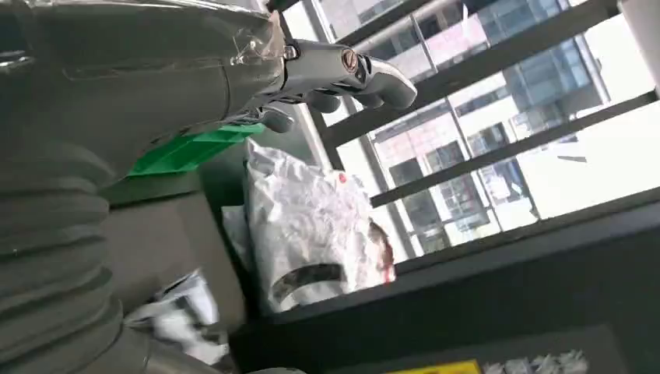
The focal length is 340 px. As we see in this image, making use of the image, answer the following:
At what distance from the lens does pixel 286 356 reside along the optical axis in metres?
0.30

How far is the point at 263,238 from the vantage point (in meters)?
0.39

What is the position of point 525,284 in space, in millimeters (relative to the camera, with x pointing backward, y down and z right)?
(-225, 64, 132)

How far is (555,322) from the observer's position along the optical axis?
221mm

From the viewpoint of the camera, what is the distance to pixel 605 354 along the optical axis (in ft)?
0.69

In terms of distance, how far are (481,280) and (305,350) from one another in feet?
0.52

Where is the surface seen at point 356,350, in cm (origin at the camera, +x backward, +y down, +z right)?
(-27.6, 13.2, 2.2)

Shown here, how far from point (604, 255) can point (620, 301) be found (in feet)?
0.10

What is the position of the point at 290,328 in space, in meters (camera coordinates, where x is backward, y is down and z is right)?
(-0.299, 0.123, -0.034)

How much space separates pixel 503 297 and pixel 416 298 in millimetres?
60

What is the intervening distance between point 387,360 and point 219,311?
0.17 m

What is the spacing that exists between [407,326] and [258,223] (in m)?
0.21

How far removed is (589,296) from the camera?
0.21 meters

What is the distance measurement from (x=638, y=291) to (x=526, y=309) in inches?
2.43

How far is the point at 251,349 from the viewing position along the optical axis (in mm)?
317

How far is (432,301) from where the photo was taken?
0.25 meters

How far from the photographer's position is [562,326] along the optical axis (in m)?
0.22

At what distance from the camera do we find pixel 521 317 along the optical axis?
0.748 feet
